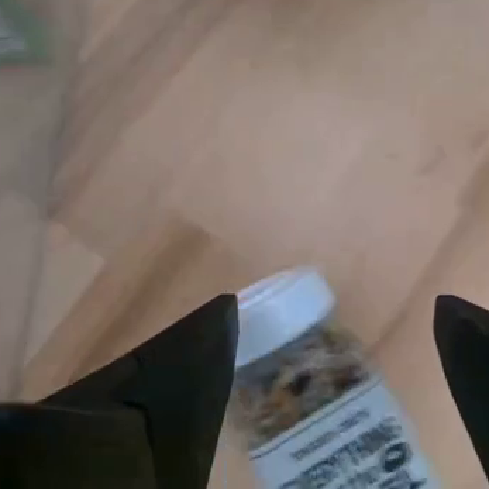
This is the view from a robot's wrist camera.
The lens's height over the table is 0.160 metres.
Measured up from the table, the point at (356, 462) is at 0.043 metres.
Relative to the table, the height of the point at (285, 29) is 0.000 metres.
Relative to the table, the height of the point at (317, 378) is 0.039 metres.
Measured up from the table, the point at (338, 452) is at 0.043 metres.
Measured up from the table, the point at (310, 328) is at 0.035 metres.
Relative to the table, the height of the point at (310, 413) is 0.042 metres.
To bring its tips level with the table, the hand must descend 0.054 metres.
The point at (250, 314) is 0.034 metres above the table.
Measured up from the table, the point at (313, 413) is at 0.042 metres.
